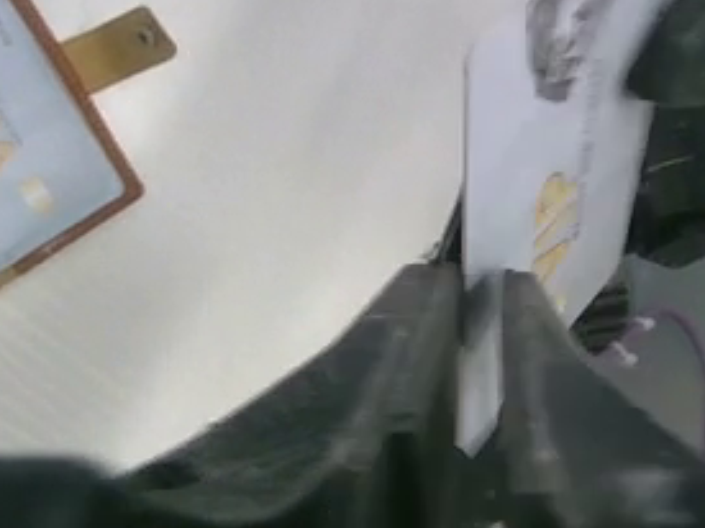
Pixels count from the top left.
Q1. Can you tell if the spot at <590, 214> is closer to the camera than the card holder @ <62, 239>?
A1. yes

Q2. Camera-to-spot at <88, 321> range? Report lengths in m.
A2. 0.363 m

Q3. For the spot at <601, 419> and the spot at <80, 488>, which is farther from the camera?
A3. the spot at <601, 419>

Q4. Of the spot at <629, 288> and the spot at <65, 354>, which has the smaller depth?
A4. the spot at <65, 354>

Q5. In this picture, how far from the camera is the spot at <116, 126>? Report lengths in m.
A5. 0.385 m

